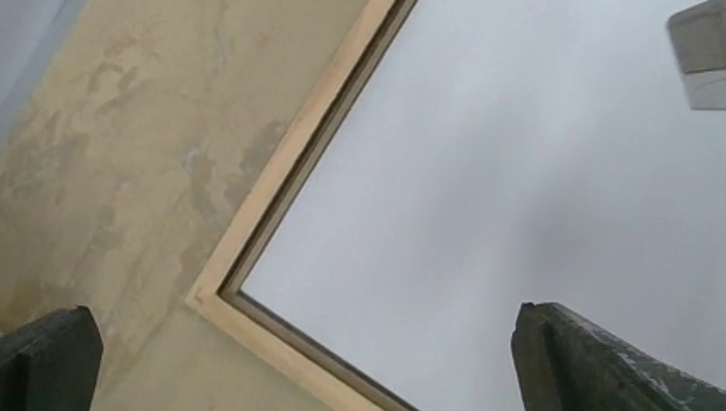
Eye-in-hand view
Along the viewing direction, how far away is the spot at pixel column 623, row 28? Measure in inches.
15.7

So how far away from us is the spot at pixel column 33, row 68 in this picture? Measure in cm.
50.6

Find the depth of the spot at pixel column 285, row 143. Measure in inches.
16.4

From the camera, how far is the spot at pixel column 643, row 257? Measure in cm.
36.9

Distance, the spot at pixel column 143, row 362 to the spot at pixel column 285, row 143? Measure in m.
0.155

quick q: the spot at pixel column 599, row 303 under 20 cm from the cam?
No

